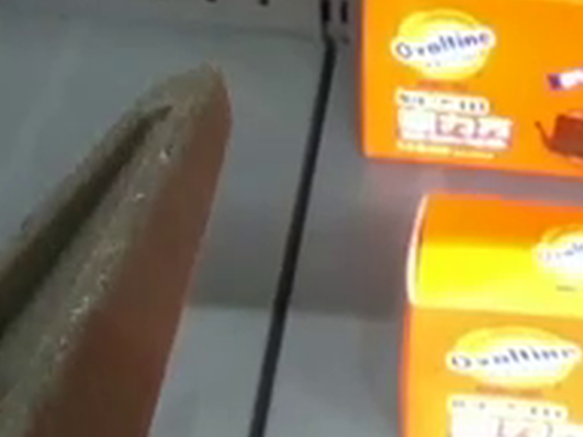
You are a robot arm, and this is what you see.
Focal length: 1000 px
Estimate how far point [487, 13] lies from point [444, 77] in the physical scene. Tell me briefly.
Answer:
approx 3.9 cm
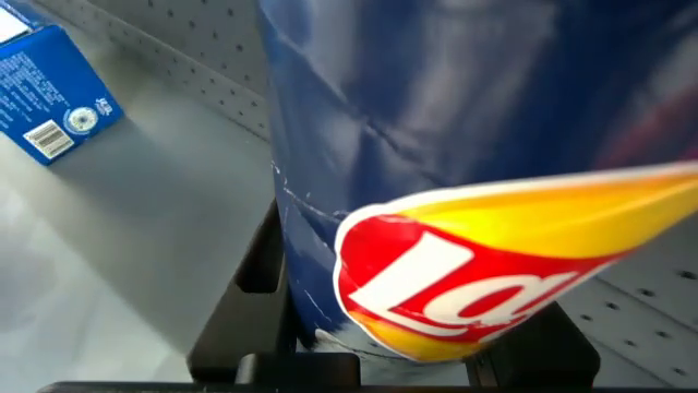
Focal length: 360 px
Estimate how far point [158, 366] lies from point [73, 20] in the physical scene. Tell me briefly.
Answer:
approx 42.6 cm
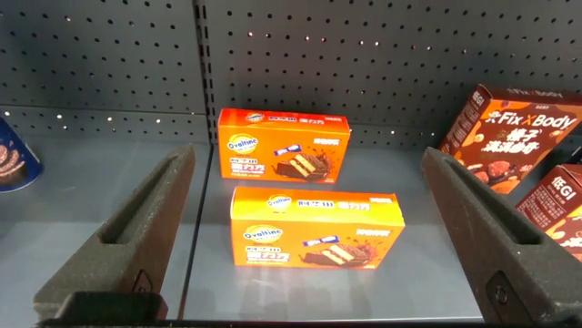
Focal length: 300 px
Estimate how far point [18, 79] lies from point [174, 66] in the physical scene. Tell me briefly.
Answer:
approx 22.2 cm
